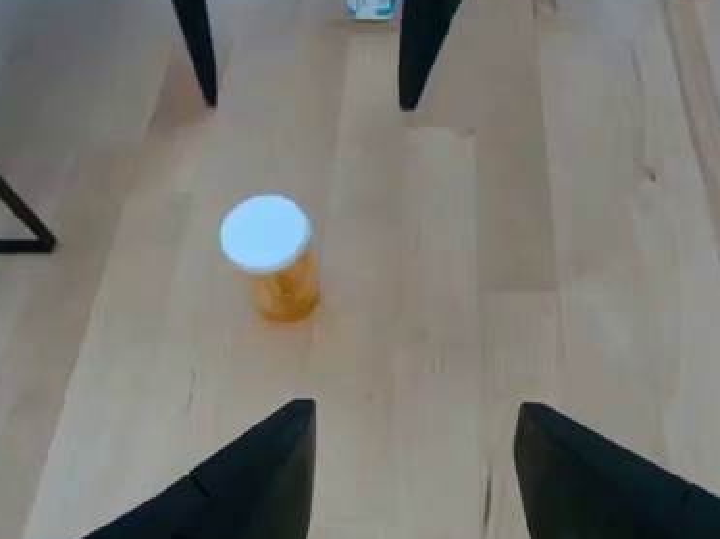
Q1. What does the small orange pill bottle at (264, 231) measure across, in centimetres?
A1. 3.8 cm

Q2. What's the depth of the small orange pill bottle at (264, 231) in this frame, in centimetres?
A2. 32.0 cm

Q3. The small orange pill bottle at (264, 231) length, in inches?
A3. 2.9 in

